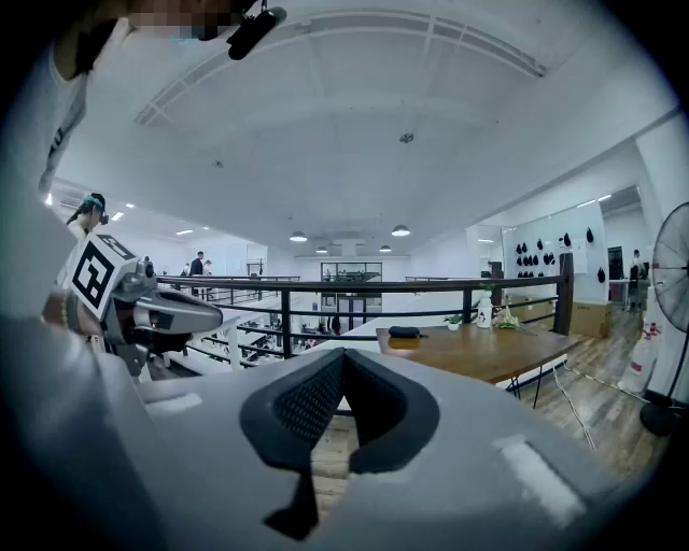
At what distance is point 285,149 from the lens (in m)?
2.110

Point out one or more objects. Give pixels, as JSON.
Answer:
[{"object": "dark glasses case", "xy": [406, 333]}]

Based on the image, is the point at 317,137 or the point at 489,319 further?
the point at 317,137

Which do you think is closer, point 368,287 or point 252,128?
point 368,287

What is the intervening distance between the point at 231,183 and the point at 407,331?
3647mm

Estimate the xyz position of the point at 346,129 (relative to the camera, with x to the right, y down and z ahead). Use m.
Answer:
(0.012, -1.928, 1.861)

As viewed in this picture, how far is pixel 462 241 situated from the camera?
346.5 cm

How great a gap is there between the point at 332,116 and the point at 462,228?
3288 millimetres

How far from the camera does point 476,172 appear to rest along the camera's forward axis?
2237mm

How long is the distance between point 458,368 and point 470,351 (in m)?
0.175

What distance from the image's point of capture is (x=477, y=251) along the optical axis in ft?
10.367

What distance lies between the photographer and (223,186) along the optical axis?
8.426 feet

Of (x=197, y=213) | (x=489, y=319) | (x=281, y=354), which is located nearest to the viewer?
(x=489, y=319)

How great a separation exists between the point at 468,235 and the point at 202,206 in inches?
245.38

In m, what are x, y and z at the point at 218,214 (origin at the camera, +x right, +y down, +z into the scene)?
(-3.187, -1.341, 3.361)

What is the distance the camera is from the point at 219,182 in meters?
2.428

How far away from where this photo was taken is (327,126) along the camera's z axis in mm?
1805

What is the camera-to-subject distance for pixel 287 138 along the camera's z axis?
1928mm
